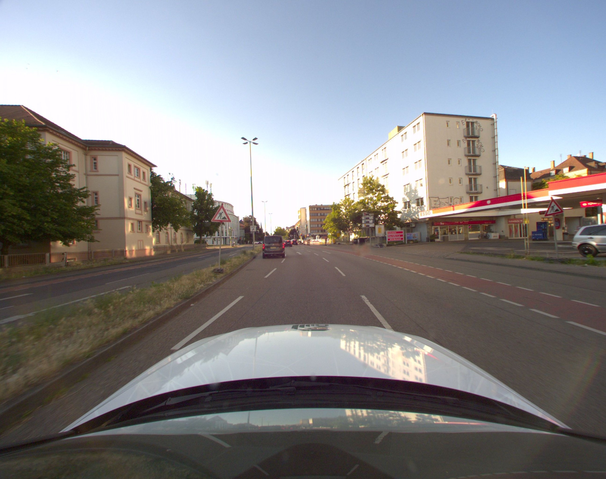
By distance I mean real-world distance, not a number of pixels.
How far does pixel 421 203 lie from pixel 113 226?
40.2 meters

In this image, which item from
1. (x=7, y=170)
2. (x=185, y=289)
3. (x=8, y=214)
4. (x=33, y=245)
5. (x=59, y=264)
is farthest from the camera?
(x=33, y=245)

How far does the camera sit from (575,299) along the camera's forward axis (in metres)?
5.14

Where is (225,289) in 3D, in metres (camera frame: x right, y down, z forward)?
(-2.53, 1.57, 7.01)

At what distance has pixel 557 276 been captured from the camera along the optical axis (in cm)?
788

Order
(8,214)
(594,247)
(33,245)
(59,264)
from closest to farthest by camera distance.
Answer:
(594,247), (8,214), (59,264), (33,245)

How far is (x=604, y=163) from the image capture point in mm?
56251

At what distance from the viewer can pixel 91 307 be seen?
14.6ft

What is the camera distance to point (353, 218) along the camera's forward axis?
3545cm

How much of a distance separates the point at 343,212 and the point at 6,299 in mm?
49391

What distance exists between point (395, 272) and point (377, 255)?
33.2ft

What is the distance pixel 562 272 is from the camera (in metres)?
8.54

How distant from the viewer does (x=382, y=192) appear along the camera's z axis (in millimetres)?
35845

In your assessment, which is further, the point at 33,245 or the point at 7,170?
the point at 33,245

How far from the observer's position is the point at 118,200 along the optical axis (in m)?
26.2

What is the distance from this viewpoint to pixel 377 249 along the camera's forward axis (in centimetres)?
2771

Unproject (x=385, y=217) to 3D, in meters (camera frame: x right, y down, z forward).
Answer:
(13.11, -3.45, 37.88)

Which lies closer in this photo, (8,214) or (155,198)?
(8,214)

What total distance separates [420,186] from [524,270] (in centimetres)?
2702

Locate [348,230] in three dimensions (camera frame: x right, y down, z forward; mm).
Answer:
(9548, -1873, 52796)

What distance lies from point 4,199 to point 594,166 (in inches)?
3899

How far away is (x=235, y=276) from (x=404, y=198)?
114ft

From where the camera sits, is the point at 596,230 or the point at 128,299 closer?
the point at 128,299
